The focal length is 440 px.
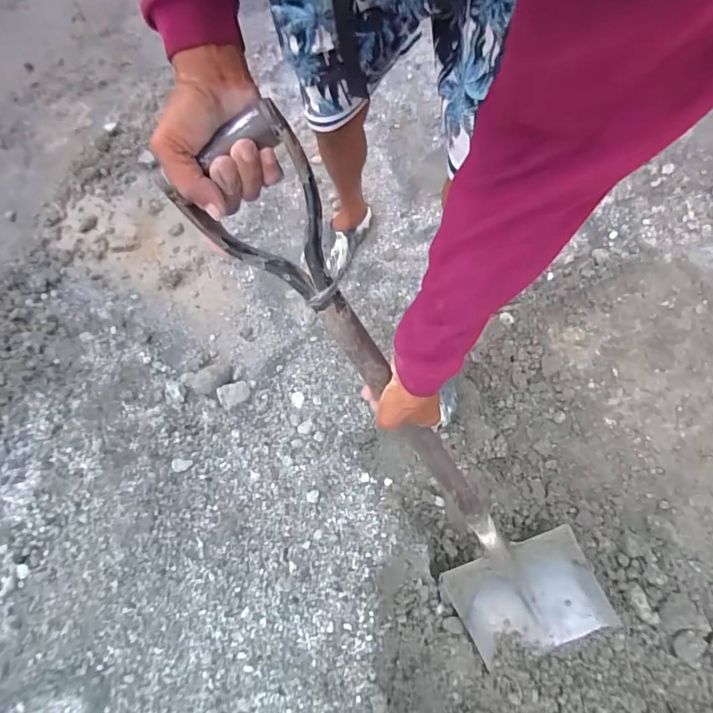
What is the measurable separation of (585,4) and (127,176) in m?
1.412

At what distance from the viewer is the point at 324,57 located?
1.884 ft

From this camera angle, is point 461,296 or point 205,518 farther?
point 205,518

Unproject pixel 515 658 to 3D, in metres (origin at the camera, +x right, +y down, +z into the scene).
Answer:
(0.277, 0.524, 0.765)

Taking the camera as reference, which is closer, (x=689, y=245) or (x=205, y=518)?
(x=205, y=518)

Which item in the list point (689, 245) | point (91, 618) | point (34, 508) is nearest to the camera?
point (91, 618)

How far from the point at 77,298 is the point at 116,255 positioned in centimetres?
15.8

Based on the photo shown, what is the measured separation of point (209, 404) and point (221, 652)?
47.8 cm

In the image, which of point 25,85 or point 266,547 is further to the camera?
point 25,85

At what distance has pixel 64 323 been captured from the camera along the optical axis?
108.6 centimetres

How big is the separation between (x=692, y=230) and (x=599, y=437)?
633 mm

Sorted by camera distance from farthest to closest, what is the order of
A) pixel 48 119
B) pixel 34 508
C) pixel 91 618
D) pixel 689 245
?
1. pixel 48 119
2. pixel 689 245
3. pixel 34 508
4. pixel 91 618

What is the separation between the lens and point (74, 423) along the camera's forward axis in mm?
934

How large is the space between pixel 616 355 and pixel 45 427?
1.284 m

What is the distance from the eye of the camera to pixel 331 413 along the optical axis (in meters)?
0.946

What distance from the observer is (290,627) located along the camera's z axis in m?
0.732

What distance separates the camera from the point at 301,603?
75.0 cm

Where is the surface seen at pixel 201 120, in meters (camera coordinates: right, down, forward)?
(-0.117, -0.179, 0.332)

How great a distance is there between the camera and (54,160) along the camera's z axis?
1.351 m

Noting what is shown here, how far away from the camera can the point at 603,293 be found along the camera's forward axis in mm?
1078

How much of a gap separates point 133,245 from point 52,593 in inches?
33.55

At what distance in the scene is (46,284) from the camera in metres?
1.147

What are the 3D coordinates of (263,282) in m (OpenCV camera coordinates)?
(-0.238, -0.191, 1.127)
